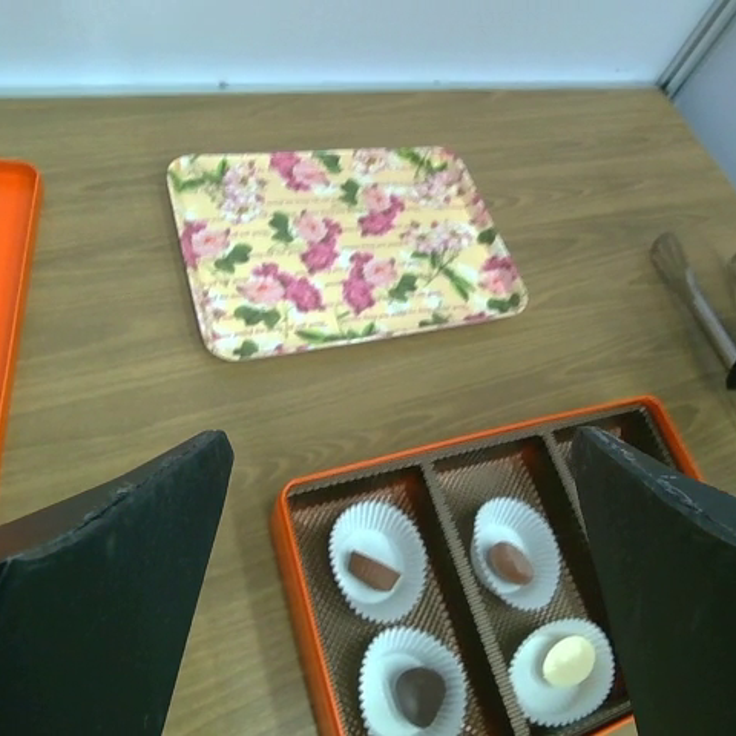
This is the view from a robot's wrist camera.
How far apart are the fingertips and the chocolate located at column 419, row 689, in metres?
The chocolate located at column 419, row 689 is 0.290 m away.
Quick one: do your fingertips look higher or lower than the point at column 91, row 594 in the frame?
The fingertips are higher in the frame.
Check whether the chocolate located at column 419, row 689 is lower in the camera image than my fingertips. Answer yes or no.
Yes.
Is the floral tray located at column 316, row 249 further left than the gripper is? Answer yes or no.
Yes.
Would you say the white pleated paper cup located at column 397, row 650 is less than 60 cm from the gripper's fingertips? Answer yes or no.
Yes.
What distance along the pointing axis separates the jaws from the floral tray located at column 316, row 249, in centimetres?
Estimated 34.7 cm.
